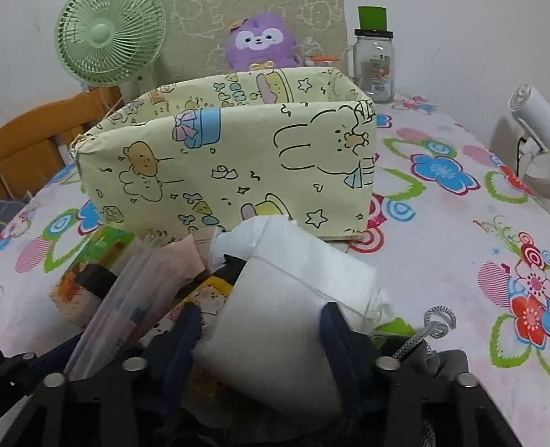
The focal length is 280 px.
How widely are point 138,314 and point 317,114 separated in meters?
0.14

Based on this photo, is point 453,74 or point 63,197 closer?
point 63,197

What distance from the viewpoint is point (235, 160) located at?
15.5cm

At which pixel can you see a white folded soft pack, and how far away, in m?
(285, 318), 0.110 m

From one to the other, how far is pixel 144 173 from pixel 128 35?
1.161 feet

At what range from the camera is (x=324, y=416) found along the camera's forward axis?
94 mm

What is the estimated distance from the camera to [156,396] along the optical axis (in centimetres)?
6.0

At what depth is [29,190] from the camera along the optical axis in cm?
73.8

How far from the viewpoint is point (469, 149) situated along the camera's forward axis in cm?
30.5

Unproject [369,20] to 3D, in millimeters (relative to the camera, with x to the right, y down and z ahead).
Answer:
(168, -353, 376)

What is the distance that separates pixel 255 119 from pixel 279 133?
0.01m

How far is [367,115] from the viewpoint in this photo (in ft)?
0.45

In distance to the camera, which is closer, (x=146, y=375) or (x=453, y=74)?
(x=146, y=375)

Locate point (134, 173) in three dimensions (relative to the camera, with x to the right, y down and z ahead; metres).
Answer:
(-0.088, -0.032, 0.160)

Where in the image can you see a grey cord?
[428, 330]

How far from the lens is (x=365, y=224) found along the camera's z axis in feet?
0.60

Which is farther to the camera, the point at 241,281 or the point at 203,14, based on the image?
the point at 203,14

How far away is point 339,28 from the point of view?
49.4 centimetres

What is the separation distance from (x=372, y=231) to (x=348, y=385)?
0.478 feet
